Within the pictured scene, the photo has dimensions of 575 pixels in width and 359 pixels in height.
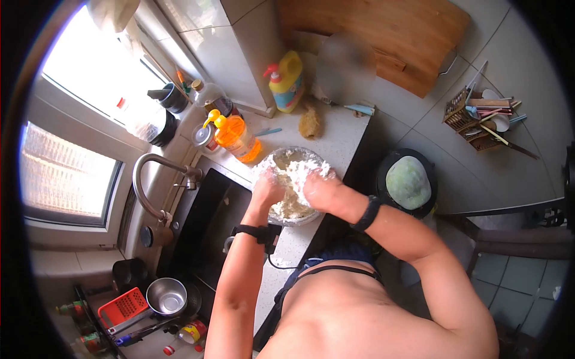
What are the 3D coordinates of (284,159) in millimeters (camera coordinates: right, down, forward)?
(-42, -89, 573)

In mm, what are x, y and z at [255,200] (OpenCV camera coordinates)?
(-88, 27, 373)

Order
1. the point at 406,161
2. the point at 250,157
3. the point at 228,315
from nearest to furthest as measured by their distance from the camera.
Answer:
the point at 228,315 → the point at 406,161 → the point at 250,157

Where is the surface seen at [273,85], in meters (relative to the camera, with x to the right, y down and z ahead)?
(-0.074, -0.313, 0.498)

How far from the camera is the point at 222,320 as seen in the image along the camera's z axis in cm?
22.0

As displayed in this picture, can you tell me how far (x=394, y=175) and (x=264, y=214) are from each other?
1.382 ft

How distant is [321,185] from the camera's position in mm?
331

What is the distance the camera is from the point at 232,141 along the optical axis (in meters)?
0.51

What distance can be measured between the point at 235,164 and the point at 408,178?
0.61 m

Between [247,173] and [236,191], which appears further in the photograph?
[236,191]

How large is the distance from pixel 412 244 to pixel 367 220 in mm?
90

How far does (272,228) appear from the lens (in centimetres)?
38.3

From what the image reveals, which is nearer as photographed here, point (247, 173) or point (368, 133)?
point (247, 173)

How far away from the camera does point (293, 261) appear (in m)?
0.58

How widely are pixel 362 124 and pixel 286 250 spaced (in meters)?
0.53

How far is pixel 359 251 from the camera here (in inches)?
21.98

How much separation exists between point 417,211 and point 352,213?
490mm

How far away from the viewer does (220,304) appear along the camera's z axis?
0.810 feet

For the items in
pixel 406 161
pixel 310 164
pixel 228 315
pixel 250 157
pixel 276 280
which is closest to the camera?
pixel 228 315

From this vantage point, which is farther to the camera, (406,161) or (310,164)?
(406,161)

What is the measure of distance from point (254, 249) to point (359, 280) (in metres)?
0.24

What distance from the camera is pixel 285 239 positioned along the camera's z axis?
596 mm

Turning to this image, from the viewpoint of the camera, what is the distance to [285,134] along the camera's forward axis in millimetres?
663
